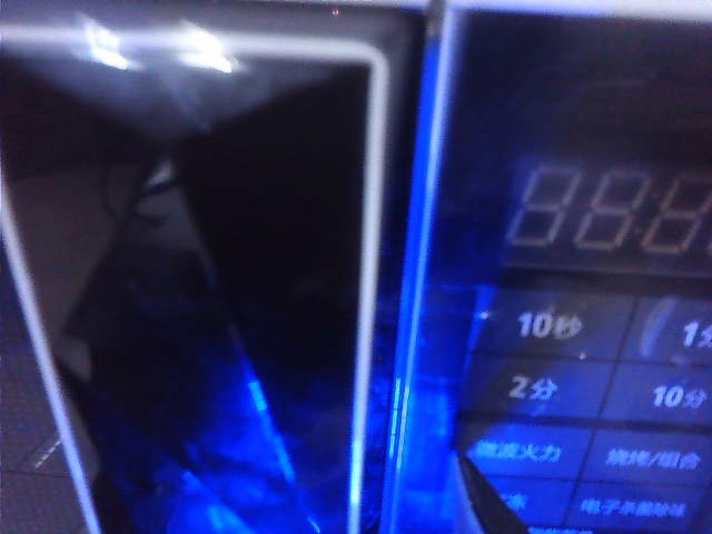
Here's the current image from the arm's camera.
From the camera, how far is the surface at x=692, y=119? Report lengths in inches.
I'd say 3.0 inches.

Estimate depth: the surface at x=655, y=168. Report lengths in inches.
Estimated at 3.1 inches.

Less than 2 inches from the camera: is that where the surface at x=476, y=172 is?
no

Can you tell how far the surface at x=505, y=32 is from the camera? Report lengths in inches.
About 2.8 inches from the camera.

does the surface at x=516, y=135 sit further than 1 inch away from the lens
yes

